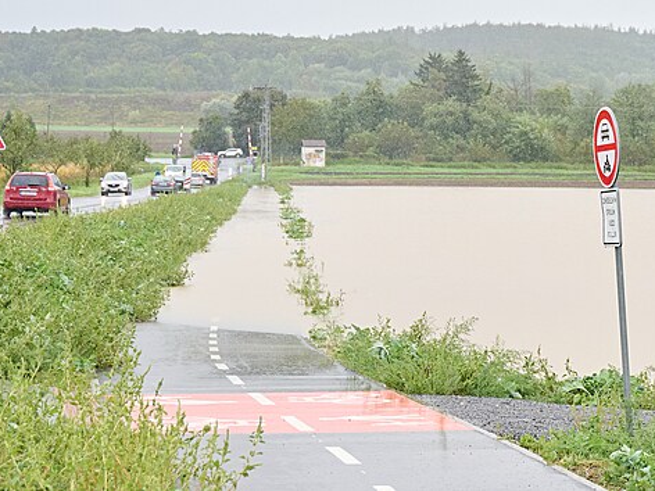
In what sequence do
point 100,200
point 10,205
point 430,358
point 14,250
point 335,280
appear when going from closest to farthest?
point 430,358
point 14,250
point 335,280
point 10,205
point 100,200

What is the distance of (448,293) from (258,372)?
1697cm

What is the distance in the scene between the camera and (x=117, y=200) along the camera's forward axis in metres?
70.0

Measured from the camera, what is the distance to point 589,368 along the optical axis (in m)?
21.3

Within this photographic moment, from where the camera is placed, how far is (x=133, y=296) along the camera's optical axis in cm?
2136

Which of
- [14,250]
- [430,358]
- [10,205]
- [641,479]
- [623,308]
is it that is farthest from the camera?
[10,205]

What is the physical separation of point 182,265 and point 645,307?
1011 centimetres

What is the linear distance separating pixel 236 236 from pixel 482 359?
33054 mm

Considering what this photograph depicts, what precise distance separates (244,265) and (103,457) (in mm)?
29410

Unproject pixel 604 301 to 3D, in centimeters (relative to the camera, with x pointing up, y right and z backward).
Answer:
(-123, 604, -3168)

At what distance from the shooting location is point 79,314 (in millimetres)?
15454

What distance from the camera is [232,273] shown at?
33456 mm

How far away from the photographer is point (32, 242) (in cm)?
2344

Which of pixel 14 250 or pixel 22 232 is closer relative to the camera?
pixel 14 250

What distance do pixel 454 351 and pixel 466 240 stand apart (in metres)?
37.5

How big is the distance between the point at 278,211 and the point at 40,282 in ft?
171

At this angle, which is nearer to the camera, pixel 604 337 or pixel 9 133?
pixel 604 337

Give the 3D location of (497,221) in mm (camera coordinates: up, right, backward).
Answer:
(1143, 8003, -68479)

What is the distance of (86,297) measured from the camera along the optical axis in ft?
53.8

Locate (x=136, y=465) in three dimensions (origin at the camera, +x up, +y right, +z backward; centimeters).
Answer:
(-108, -94, -718)

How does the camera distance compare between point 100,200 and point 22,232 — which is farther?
point 100,200

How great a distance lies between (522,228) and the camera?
62.7 metres

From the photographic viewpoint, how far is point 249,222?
59013 mm
